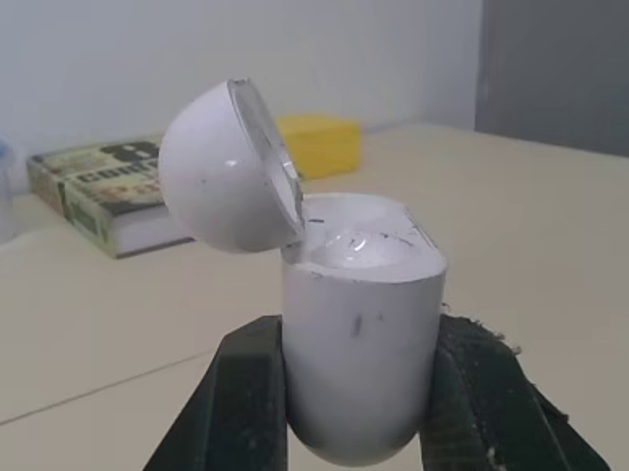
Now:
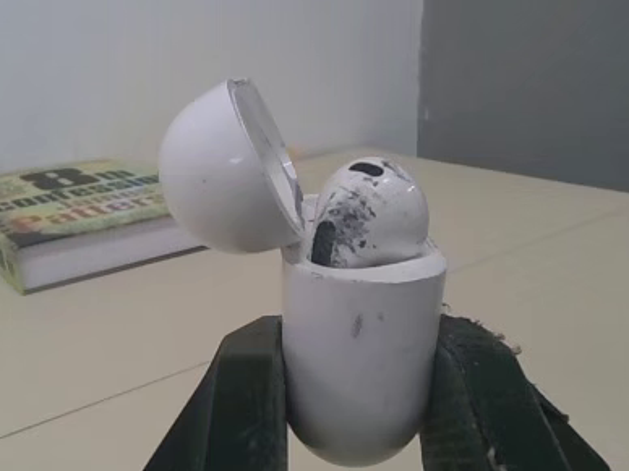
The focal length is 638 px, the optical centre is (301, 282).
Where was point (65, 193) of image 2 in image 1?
[145, 165]
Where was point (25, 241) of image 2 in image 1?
[117, 210]
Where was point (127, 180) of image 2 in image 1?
hidden
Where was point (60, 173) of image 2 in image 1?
[136, 146]
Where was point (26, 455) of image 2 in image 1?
[142, 397]
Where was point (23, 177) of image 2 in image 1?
[102, 149]
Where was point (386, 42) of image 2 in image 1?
[447, 17]
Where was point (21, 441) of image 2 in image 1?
[136, 385]
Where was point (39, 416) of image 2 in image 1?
[148, 365]
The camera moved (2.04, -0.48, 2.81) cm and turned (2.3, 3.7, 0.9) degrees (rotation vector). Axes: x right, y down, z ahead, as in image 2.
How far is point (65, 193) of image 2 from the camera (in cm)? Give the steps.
Same point in image 1: (145, 165)
Lens distortion: small
Without the rotation = (145, 165) rotated by (-2.3, -3.7, -0.9) degrees = (100, 192)
Disparity in x = 100 - 65 = 35 px
Pixels from centre = 100 - 301 = -201 px
Depth = (focal length * move right - pixels from centre * move ahead) / disparity = (638 * 2.04 - (-201) * 2.81) / 35 = (1301.52 - (-564.81)) / 35 = 1866.33 / 35 = 53.3 cm
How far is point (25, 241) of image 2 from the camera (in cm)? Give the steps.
Same point in image 1: (117, 210)
Lens distortion: small
Without the rotation = (117, 210) rotated by (-2.3, -3.7, -0.9) degrees = (71, 238)
Disparity in x = 71 - 25 = 46 px
Pixels from centre = 71 - 301 = -230 px
Depth = (focal length * move right - pixels from centre * move ahead) / disparity = (638 * 2.04 - (-230) * 2.81) / 46 = (1301.52 - (-646.3)) / 46 = 1947.82 / 46 = 42.3 cm
